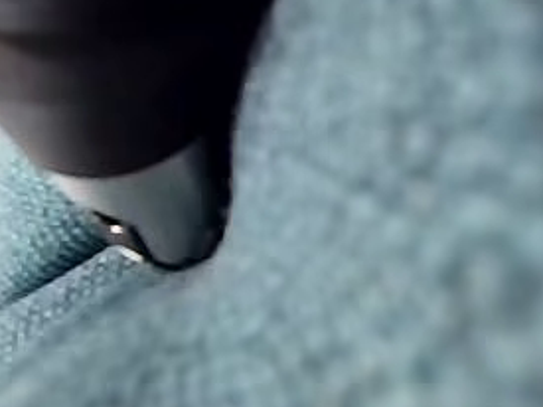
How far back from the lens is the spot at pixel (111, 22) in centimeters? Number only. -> 6.0
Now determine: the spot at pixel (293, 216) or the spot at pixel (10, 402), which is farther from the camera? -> spot at pixel (10, 402)
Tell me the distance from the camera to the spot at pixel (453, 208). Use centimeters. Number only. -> 4.2
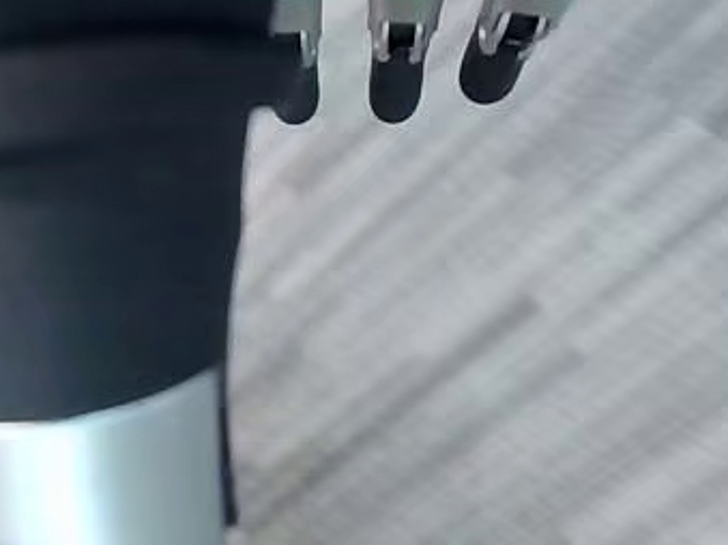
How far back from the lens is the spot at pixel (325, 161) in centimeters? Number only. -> 91.2
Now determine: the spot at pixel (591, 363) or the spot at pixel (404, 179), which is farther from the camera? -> spot at pixel (404, 179)
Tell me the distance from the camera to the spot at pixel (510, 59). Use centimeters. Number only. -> 15.1
